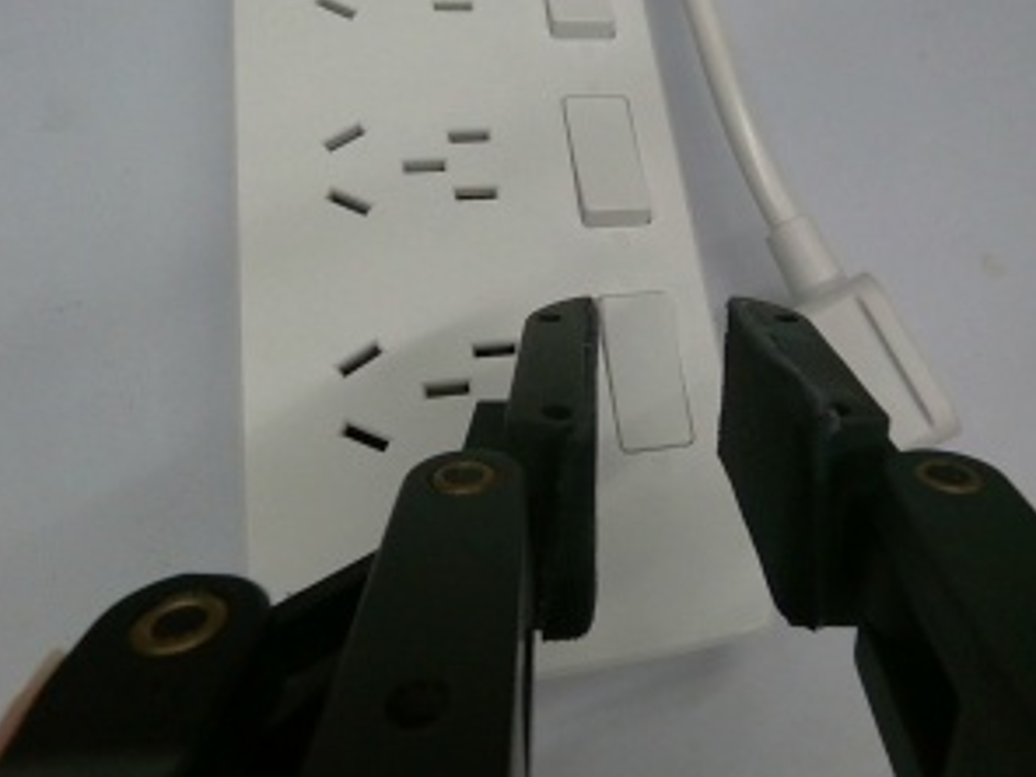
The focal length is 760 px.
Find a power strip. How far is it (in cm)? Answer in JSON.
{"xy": [463, 190], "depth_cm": 14.5}
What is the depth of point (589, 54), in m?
0.159
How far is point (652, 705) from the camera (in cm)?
14.1
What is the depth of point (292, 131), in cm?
14.2
